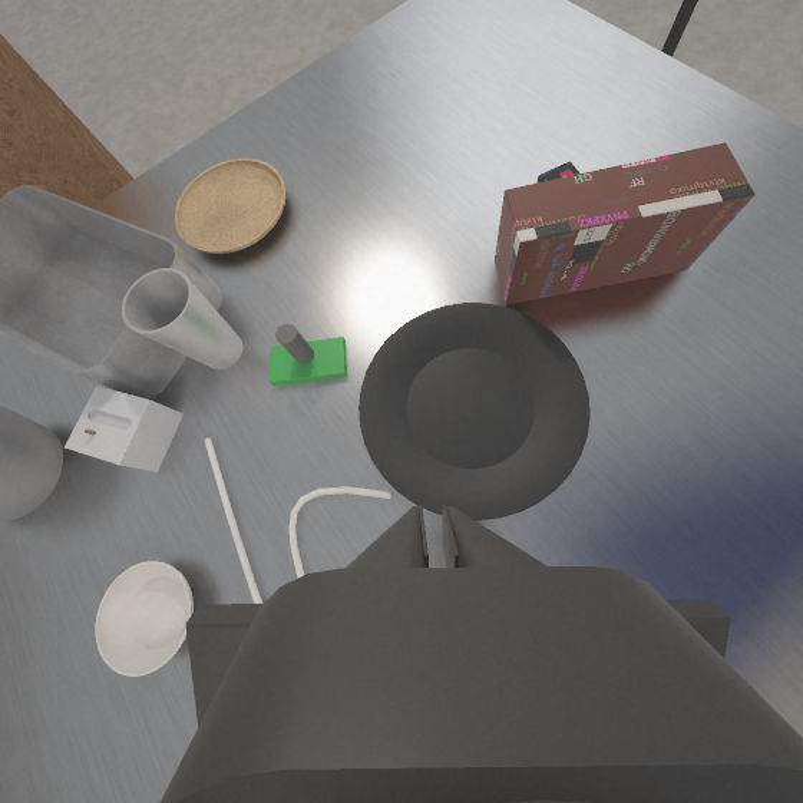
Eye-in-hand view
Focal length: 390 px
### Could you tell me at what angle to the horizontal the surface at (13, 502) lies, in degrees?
approximately 79°

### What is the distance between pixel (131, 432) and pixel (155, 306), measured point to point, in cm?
approximately 13.0cm

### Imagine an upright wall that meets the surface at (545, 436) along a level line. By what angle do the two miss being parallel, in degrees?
approximately 72°

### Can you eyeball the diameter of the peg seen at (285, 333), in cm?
approximately 2.2cm

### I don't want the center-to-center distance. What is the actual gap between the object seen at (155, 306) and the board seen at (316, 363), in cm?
approximately 3.9cm

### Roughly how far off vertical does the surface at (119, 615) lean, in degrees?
approximately 43°

